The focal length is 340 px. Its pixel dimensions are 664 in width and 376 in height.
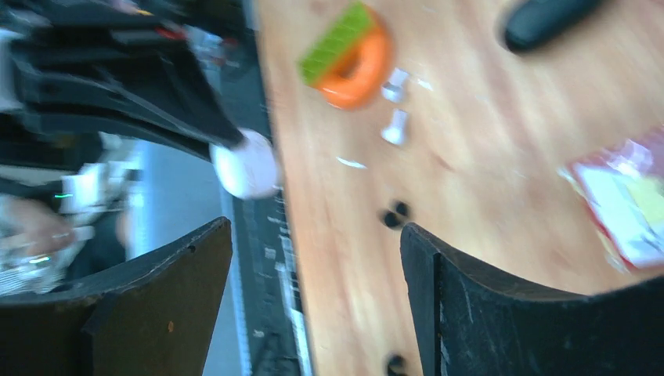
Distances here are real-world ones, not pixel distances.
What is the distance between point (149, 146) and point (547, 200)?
79.7 cm

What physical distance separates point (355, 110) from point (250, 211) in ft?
0.702

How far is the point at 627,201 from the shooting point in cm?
18.8

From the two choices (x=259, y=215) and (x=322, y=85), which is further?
(x=259, y=215)

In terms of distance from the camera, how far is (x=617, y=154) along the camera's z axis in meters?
0.194

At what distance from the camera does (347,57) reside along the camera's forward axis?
35.2 centimetres

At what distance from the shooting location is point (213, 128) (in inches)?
9.12

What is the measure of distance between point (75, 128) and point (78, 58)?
0.161 ft

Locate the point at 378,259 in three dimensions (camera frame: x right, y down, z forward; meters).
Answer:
(0.048, 0.071, 0.324)

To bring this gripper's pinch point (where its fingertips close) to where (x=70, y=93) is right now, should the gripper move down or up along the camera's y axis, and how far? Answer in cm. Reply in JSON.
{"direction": "up", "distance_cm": 7.1}

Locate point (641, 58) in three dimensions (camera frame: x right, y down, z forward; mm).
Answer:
(193, -79, 206)

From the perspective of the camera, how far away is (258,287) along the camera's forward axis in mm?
444

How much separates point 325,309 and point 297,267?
0.063 metres

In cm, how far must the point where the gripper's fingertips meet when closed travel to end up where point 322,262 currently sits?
23.5

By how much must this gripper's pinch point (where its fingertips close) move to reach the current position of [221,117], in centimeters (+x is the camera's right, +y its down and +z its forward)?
(-7.0, -6.6, 8.9)

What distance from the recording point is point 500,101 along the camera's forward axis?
10.23 inches

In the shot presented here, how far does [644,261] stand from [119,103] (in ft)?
1.035

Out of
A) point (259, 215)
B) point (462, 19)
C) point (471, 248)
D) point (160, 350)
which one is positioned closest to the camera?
point (160, 350)

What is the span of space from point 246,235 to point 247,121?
169 mm

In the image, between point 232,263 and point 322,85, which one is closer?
point 322,85

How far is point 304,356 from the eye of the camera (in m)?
0.383

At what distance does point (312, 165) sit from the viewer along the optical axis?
15.71 inches

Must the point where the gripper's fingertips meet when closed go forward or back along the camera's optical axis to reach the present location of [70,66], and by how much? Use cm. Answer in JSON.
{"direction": "forward", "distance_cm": 3.6}

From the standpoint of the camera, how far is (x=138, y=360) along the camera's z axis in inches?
2.93

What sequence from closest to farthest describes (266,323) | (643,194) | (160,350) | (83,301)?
(83,301) < (160,350) < (643,194) < (266,323)

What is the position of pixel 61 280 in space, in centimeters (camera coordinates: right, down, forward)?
(-77.6, 27.5, 96.6)

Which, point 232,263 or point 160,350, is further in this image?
point 232,263
